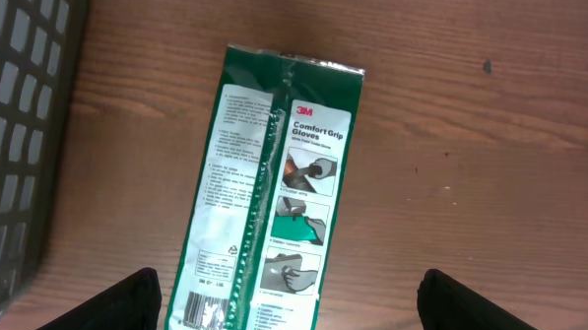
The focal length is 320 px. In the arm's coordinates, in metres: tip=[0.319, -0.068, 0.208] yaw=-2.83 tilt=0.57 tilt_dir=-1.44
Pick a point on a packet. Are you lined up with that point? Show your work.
Packet: at (243, 306)
Spot straight below the gripper: (260, 231)
Gap right in the image ≈ -0.014 m
Gap up in the image ≈ -0.070 m
Image right, in the arm's axes = (cos(yaw), sin(yaw)) = (cos(-2.83), sin(-2.83)) = (-0.952, -0.307)
Image up, in the arm's axes = (-sin(yaw), cos(yaw)) = (0.307, -0.952)
Move = gap right · image right + gap up · image up = -0.014 · (-0.952, -0.307) + (-0.070) · (0.307, -0.952) = (-0.008, 0.071) m
New position = tip + move = (0.319, -0.068) + (-0.008, 0.071) = (0.311, 0.003) m
Distance to move = √((-0.008)² + 0.071²) = 0.071 m
Lined up (within 0.02 m)? 0.071 ≥ 0.02, so no
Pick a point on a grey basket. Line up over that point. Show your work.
Grey basket: at (25, 27)
Spot straight below the gripper: (260, 231)
Gap right in the image ≈ -0.166 m
Gap up in the image ≈ 0.145 m
Image right, in the arm's axes = (cos(yaw), sin(yaw)) = (cos(-2.83), sin(-2.83)) = (-0.952, -0.307)
Image up, in the arm's axes = (-sin(yaw), cos(yaw)) = (0.307, -0.952)
Move = gap right · image right + gap up · image up = -0.166 · (-0.952, -0.307) + 0.145 · (0.307, -0.952) = (0.203, -0.087) m
New position = tip + move = (0.319, -0.068) + (0.203, -0.087) = (0.522, -0.155) m
Distance to move = √(0.203² + (-0.087)²) = 0.221 m
Lined up already (within 0.02 m)? 0.221 ≥ 0.02, so no
